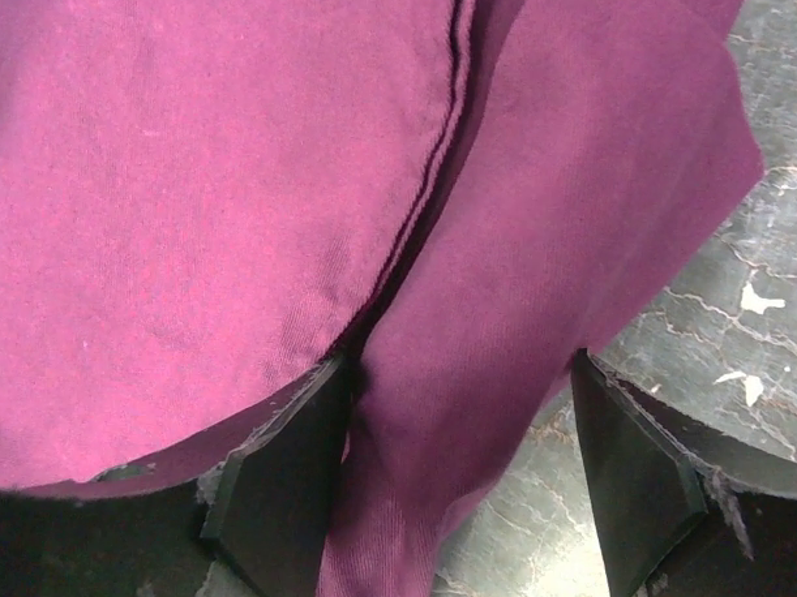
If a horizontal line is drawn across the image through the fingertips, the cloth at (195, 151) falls above it.
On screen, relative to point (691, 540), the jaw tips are higher.
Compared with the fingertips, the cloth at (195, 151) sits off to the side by 3.1 in to the left.
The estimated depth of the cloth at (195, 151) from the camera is 6.6 in.
